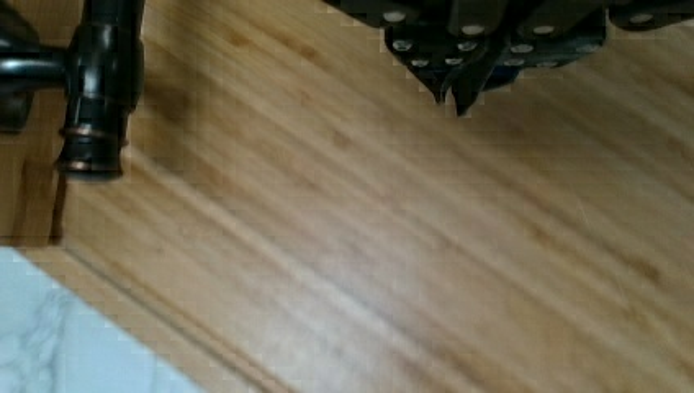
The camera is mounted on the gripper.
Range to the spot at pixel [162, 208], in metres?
0.262 m.
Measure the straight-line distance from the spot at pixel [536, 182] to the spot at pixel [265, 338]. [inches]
Estimated: 6.1 in.
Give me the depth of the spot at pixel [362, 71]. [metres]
Depth: 0.264 m.
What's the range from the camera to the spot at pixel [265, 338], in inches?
Roughly 9.9 in.
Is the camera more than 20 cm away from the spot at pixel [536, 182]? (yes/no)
Yes.
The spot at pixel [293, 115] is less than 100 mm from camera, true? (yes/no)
No.
